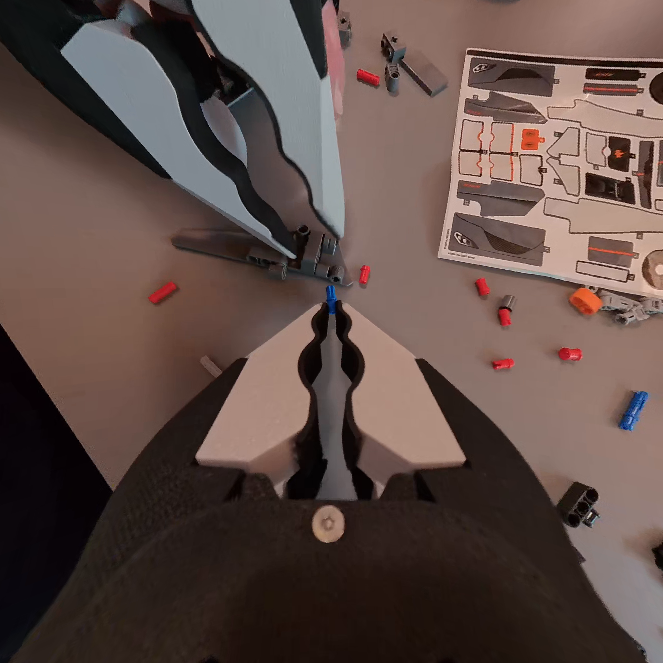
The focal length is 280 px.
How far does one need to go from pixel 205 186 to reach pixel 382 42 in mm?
181

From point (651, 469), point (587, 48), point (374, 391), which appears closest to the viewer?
point (374, 391)

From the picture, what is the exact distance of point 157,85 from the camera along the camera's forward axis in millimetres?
89

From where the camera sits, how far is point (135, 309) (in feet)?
0.52

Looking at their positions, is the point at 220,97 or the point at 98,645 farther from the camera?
the point at 220,97

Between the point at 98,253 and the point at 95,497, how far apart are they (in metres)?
0.23

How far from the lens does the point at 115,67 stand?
86 mm

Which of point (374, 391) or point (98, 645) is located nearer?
point (98, 645)

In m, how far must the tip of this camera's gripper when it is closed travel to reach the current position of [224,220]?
0.09

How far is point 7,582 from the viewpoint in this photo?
0.20m

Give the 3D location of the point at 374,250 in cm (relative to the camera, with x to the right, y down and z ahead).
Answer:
(2.6, -4.9, 16.9)

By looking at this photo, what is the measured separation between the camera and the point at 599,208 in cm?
17.1

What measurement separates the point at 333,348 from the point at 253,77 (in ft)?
0.38

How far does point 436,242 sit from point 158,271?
0.17m

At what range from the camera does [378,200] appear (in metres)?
0.17

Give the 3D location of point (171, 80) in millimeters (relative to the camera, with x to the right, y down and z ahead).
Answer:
(-51, -80, 89)

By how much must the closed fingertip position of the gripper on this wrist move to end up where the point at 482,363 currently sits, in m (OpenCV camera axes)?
(0.086, 0.033, 0.008)

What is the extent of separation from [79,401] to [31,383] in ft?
0.44

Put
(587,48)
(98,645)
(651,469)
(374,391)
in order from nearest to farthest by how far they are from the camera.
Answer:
1. (98,645)
2. (374,391)
3. (651,469)
4. (587,48)

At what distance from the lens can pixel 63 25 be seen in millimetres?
79

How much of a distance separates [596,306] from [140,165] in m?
0.28

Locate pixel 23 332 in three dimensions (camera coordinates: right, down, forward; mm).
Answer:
(-168, 1, 152)

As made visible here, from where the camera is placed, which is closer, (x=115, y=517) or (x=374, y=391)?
(x=115, y=517)

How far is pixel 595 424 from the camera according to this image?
0.513 ft

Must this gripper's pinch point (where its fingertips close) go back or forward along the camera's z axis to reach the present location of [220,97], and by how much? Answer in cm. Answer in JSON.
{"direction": "forward", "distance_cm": 2.2}

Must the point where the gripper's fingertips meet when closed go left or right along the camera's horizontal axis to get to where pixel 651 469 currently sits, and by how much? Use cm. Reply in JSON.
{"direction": "right", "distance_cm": 17.6}

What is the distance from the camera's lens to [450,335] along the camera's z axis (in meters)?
0.16
